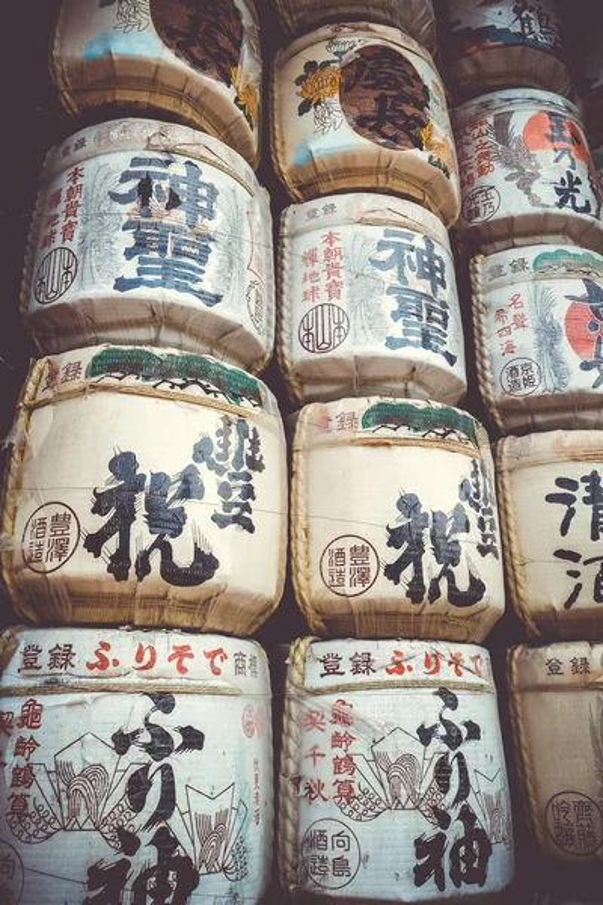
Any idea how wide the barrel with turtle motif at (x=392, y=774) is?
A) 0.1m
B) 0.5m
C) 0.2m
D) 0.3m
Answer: B
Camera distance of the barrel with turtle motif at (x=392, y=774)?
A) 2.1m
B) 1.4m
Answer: A
